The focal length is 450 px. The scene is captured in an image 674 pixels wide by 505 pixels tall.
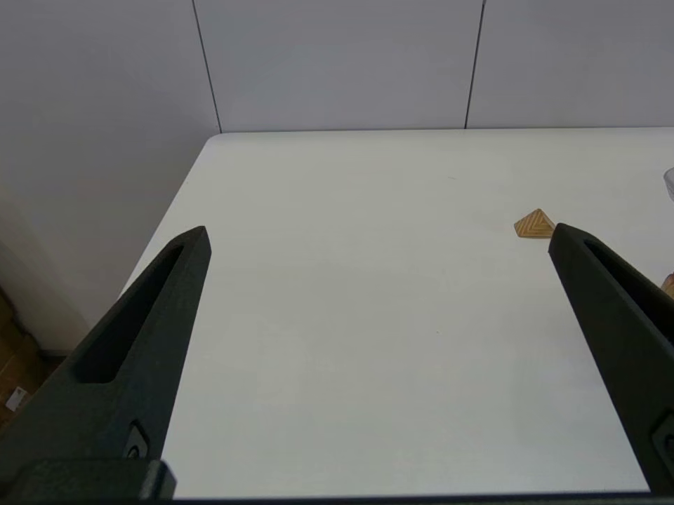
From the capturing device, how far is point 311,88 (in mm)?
696

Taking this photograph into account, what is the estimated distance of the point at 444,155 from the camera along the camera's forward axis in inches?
25.92

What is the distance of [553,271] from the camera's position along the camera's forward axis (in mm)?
460

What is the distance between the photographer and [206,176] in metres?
0.638

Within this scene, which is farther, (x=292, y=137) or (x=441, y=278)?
(x=292, y=137)

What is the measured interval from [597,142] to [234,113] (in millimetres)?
565

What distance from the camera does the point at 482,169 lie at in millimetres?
623

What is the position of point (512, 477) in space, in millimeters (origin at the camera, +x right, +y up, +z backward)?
(122, -156, -305)

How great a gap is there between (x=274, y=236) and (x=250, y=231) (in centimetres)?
3.2

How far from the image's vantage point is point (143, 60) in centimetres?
68.8

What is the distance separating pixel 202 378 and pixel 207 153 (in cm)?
40.4

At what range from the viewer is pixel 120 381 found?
71mm

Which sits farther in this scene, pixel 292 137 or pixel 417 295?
pixel 292 137

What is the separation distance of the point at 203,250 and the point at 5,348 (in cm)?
133.9

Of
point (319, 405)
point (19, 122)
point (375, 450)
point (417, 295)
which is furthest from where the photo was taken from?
point (19, 122)

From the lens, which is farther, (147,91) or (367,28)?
(147,91)

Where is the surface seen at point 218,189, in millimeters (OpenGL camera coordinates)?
(-157, 84, -610)

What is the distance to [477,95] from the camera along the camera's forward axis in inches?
26.87

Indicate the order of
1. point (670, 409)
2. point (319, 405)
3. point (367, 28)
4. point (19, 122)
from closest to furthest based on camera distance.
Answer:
point (670, 409)
point (319, 405)
point (367, 28)
point (19, 122)

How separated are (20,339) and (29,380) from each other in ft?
0.405

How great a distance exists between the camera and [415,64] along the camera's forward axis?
0.660m

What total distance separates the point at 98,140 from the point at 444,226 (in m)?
0.607

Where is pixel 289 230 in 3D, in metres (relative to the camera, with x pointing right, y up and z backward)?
(-0.055, 0.026, -0.535)
